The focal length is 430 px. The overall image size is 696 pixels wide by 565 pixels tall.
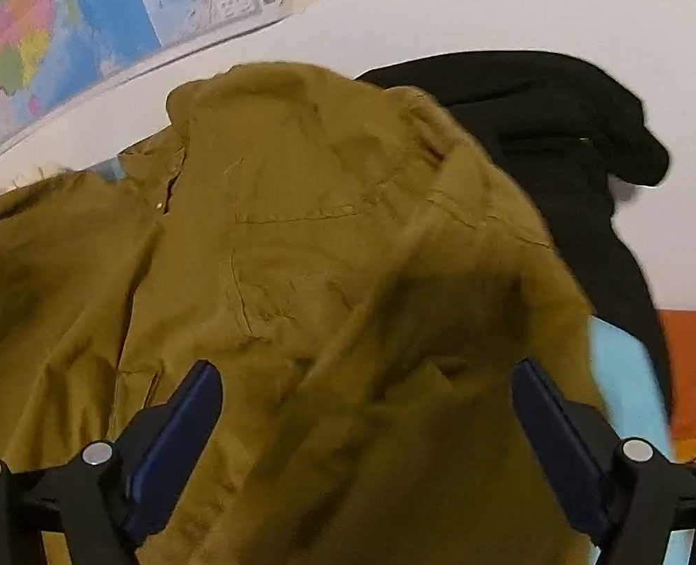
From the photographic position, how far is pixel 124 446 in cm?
7.3

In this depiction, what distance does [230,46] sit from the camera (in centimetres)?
38.8

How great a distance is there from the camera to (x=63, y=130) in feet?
1.617

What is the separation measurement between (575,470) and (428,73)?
14.06 inches

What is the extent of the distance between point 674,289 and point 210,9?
2.296ft

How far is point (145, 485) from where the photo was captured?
0.066 meters

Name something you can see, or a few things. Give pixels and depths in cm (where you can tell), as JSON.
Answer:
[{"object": "olive-brown shirt", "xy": [293, 289]}, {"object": "colourful wall map", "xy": [14, 4]}, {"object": "black garment", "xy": [559, 115], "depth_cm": 28.6}]

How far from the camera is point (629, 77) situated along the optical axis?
32.3cm

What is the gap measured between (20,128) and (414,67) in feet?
1.964

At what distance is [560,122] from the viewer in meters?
0.285

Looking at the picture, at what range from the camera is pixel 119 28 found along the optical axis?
38.3cm

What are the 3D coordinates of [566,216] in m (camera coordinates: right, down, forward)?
(0.131, -0.039, 0.234)

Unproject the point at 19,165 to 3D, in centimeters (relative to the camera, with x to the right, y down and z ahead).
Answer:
(-55.6, -18.5, 55.0)

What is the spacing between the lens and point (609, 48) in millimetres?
309

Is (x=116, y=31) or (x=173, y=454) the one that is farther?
(x=116, y=31)

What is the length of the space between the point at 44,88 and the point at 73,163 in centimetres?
12.6

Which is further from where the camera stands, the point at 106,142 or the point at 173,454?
the point at 106,142

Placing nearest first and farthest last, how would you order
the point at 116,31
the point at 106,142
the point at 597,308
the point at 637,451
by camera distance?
the point at 637,451
the point at 597,308
the point at 116,31
the point at 106,142
